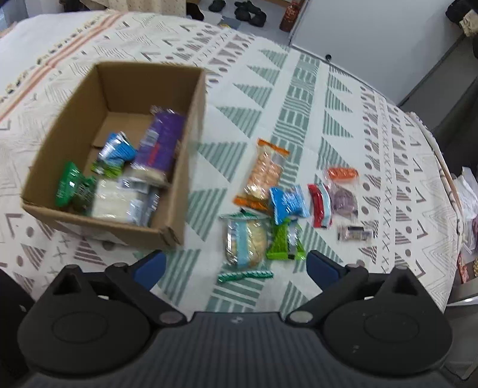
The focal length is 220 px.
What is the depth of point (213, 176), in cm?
28.1
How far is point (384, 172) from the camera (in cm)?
35.8
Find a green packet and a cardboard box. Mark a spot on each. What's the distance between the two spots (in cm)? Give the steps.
Green packet: at (286, 245), depth ≈ 23.9 cm
Cardboard box: at (115, 97), depth ≈ 25.6 cm
Difference across the image ≈ 29.8 cm
Depth difference = 25.6 - 23.9 = 1.7 cm
Total distance = √(difference across the image² + depth difference²) = √(29.8² + 1.7²) = 29.8 cm
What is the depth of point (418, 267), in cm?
29.2
